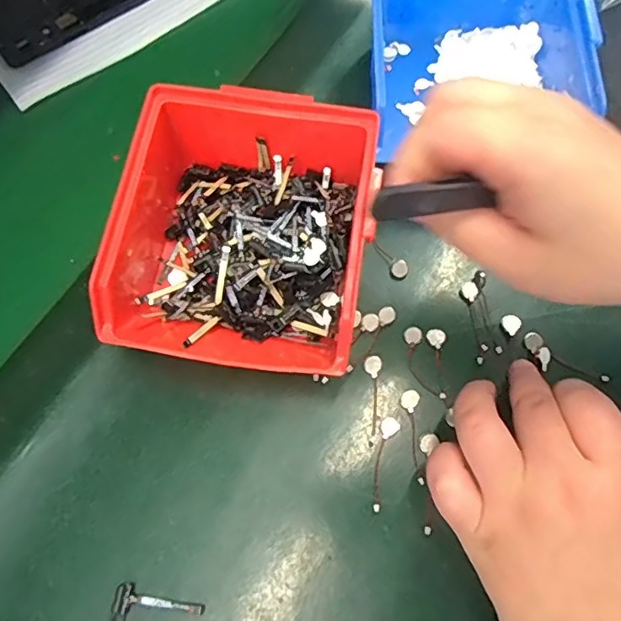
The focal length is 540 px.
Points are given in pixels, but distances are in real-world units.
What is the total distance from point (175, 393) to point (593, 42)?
0.293 meters

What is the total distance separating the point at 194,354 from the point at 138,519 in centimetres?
8.8

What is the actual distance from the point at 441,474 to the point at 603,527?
2.40 inches

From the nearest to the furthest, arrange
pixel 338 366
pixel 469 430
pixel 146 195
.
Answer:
pixel 469 430 < pixel 338 366 < pixel 146 195

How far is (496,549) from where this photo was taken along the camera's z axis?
0.220 meters

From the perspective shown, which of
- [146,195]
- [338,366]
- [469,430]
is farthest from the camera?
[146,195]

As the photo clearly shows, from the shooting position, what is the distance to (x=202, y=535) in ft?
0.883

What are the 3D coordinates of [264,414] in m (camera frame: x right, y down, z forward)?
(-0.024, 0.055, 0.289)

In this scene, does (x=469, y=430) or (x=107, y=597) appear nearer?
(x=469, y=430)

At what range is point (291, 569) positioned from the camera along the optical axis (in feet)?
0.863

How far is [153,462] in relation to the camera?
28.0 centimetres

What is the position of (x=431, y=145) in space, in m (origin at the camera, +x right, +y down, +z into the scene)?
(0.043, -0.059, 0.191)

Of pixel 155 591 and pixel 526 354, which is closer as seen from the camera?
pixel 155 591

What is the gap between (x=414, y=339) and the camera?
11.71 inches

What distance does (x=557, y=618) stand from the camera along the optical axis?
7.93 inches

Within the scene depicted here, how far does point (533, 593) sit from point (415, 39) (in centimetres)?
33.4

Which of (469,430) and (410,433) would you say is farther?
(410,433)

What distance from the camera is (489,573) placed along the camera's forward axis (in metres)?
0.223

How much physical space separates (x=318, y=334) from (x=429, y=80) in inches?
7.69

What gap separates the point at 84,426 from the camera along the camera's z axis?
0.935 ft

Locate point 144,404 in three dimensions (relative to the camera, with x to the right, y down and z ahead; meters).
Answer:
(-0.087, 0.050, 0.289)

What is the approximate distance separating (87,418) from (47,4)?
31.4cm

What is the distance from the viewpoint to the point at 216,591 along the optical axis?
10.31 inches
